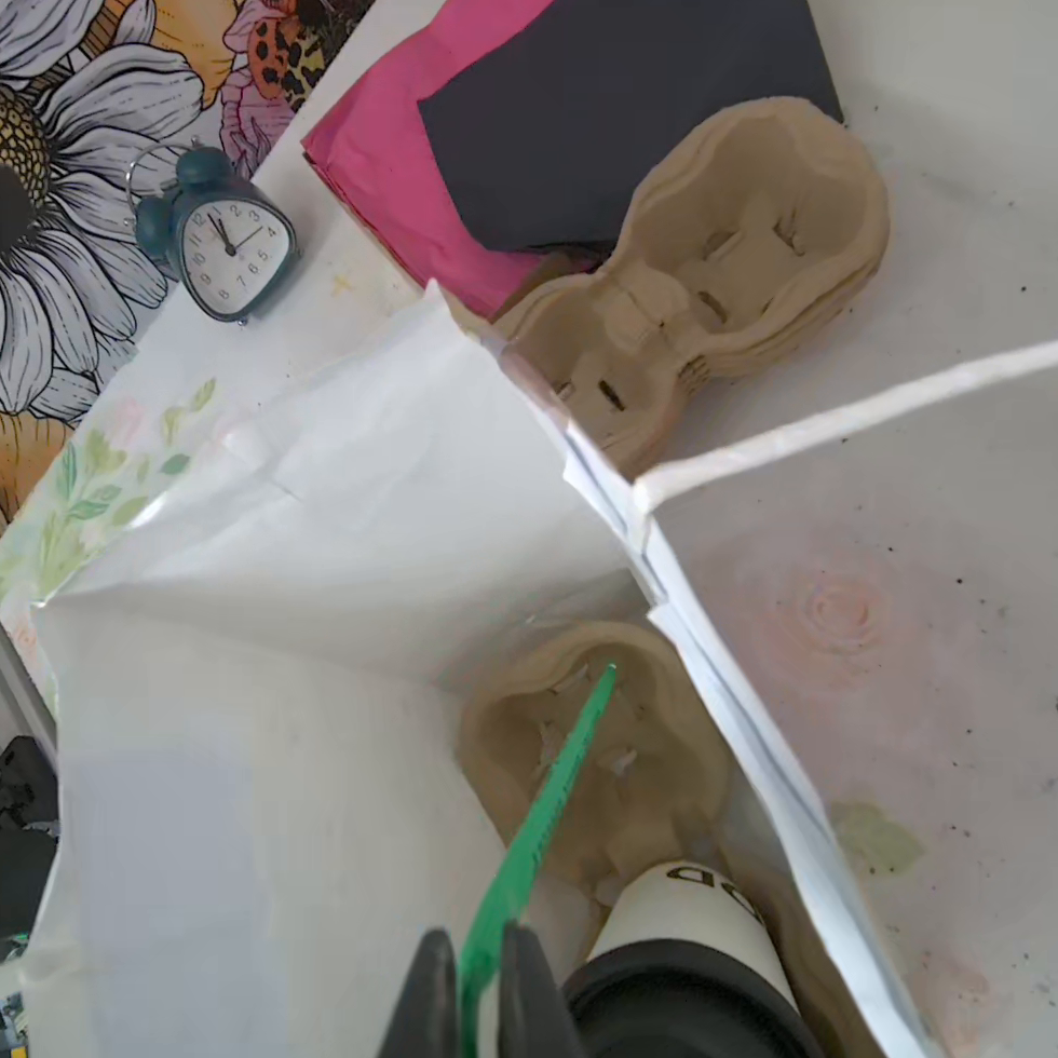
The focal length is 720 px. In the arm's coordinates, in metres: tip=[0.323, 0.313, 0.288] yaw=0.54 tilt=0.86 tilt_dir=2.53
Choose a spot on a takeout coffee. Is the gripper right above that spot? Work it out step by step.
Takeout coffee: pixel (681, 911)
Where the gripper would land: (717, 839)
Error right in the picture: about -0.002 m
Error up in the picture: about -0.016 m
Picture right, in the arm's axes = (cos(yaw), sin(yaw)) = (cos(0.54), sin(0.54)) = (0.858, 0.514)
Picture up, in the arm's axes = (-sin(yaw), cos(yaw)) = (-0.514, 0.858)
Move = error right * picture right + error up * picture up = -0.002 * (0.858, 0.514) + (-0.016) * (-0.514, 0.858) = (0.007, -0.015) m
Target = tip + move = (0.323, 0.313) + (0.007, -0.015) = (0.330, 0.298) m
Length of the move = sqrt(0.007^2 + (-0.015)^2) = 0.017 m
Lined up (within 0.02 m)? 0.017 < 0.02, so yes
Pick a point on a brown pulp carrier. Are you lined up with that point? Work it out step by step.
Brown pulp carrier: pixel (651, 759)
Where the gripper would land: (717, 839)
Error right in the picture: about -0.024 m
Error up in the picture: about 0.033 m
Picture right, in the arm's axes = (cos(yaw), sin(yaw)) = (cos(0.54), sin(0.54)) = (0.858, 0.514)
Picture up, in the arm's axes = (-sin(yaw), cos(yaw)) = (-0.514, 0.858)
Move = error right * picture right + error up * picture up = -0.024 * (0.858, 0.514) + 0.033 * (-0.514, 0.858) = (-0.038, 0.016) m
Target = tip + move = (0.323, 0.313) + (-0.038, 0.016) = (0.285, 0.329) m
Length of the move = sqrt((-0.038)^2 + 0.016^2) = 0.041 m
Lined up (within 0.02 m)? 0.041 >= 0.02, so no
